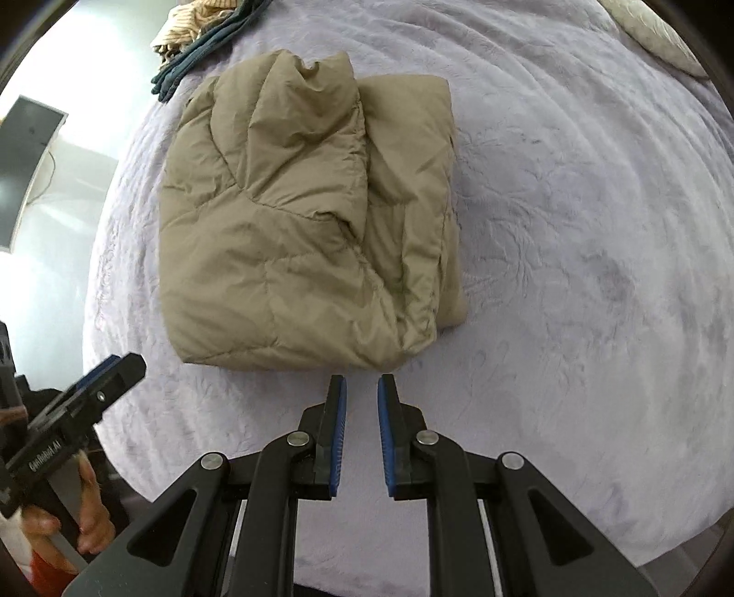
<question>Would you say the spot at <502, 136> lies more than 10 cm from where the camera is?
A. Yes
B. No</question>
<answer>A.</answer>
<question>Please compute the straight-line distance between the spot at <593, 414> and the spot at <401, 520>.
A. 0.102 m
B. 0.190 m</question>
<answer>B.</answer>
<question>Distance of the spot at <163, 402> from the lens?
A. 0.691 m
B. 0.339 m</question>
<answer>B.</answer>
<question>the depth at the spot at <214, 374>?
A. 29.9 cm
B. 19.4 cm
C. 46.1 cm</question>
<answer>A.</answer>
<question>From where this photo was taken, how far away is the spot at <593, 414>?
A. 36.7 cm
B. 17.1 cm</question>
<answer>B.</answer>
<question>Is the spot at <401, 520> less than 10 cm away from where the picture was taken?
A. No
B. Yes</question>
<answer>A.</answer>
